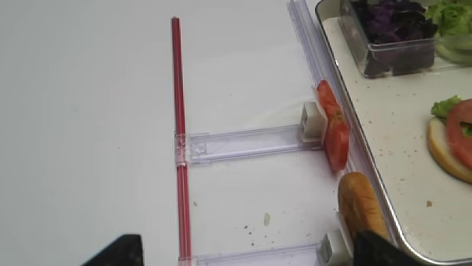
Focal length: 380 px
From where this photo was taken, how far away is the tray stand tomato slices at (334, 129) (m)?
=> Around 0.358 metres
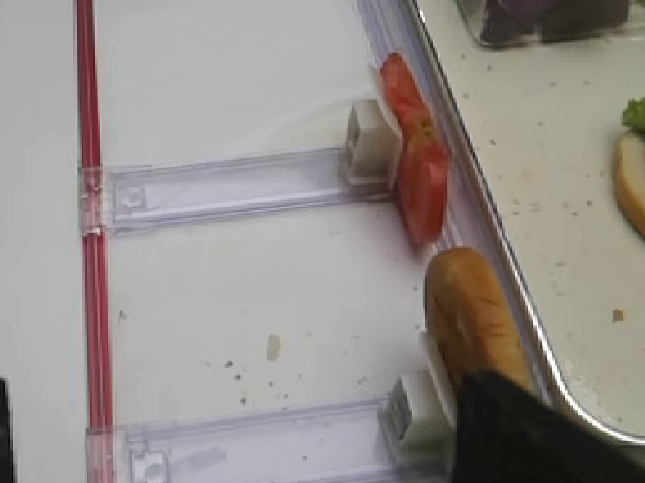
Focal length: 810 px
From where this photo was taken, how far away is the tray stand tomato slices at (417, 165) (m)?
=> Around 0.358 metres
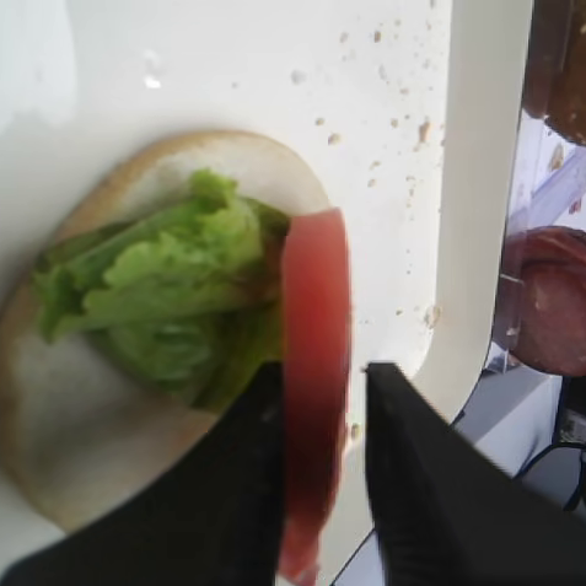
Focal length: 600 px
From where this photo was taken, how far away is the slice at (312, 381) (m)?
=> Around 0.102 metres
